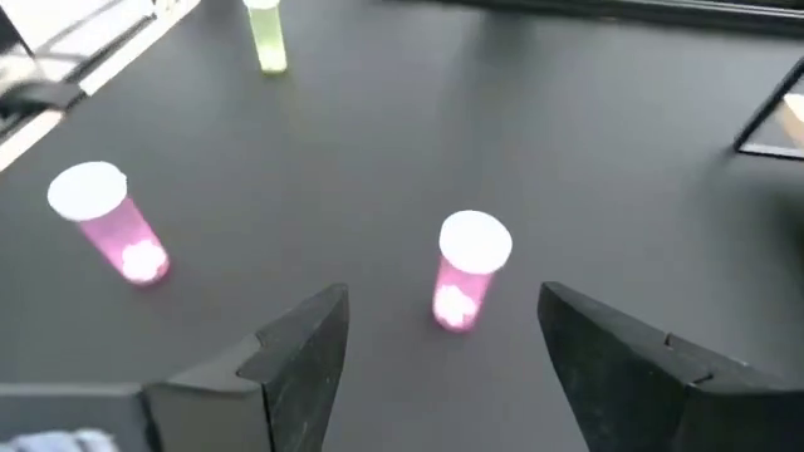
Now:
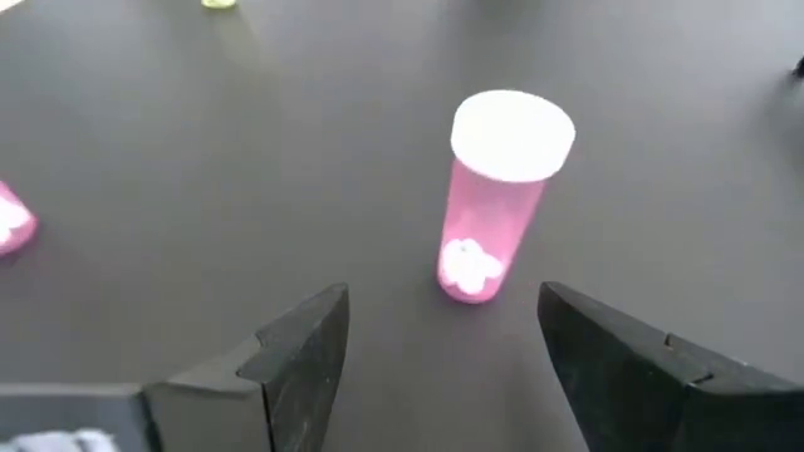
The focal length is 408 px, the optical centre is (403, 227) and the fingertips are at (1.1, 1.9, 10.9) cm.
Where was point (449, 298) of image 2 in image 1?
[440, 328]
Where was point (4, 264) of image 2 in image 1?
[150, 291]
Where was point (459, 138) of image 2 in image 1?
[444, 242]
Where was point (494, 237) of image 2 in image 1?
[470, 286]
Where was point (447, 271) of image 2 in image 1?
[438, 309]
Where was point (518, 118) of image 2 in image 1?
[479, 233]
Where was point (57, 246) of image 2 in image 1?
[183, 278]
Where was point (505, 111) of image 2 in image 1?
[472, 227]
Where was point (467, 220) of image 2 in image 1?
[452, 275]
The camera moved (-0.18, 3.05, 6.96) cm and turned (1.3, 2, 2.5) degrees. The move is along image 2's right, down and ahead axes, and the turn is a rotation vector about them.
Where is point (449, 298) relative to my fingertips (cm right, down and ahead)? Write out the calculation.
Match in image 1: (440, 328)
Lens distortion: small
With the camera's turn undone = (440, 328) rotated by (-1.3, -2, -2.5) degrees = (430, 336)
Shift in y = 336 − 298 = 38 px
Pixels from centre = 336 − 227 = 109 px
Depth = (focal length × move down − pixels from centre × move ahead) ÷ shift = (408 × 3.05 − 109 × 6.96) ÷ 38 = (1244.4 − 758.64) ÷ 38 = 485.76 ÷ 38 = 12.8 cm
Right of the camera = (x − centre x) × depth ÷ focal length = (449 − 403) × 12.8 ÷ 408 = 1.4 cm
Down from the camera = (y − centre y) × depth ÷ focal length = (298 − 227) × 12.8 ÷ 408 = 2.2 cm
Offset = (right, down, depth) − fingertips = (1.4, 2.2, 12.8) − (1.1, 1.9, 10.9) = (0.3, 0.3, 1.9) cm
Between the fingers? no
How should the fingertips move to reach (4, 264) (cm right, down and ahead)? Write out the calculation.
Match in image 1: (150, 291)
Lens distortion: small
With the camera's turn undone = (150, 291) rotated by (-1.3, -2, -2.5) degrees = (132, 314)
Shift in x = 132 − 4 = 128 px
Pixels from centre = 132 − 403 = -271 px
Depth = (focal length × move right − pixels from centre × move ahead) ÷ shift = (408 × (-0.18) − (-271) × 6.96) ÷ 128 = (-73.44 − (-1886.16)) ÷ 128 = 1812.72 ÷ 128 = 14.2 cm
Right of the camera ≈ -14.1 cm
Down from the camera ≈ 1.3 cm
Offset = (right, down, depth) − fingertips = (-14.1, 1.3, 14.2) − (1.1, 1.9, 10.9) = (-15.2, -0.6, 3.3) cm
Between the fingers? no
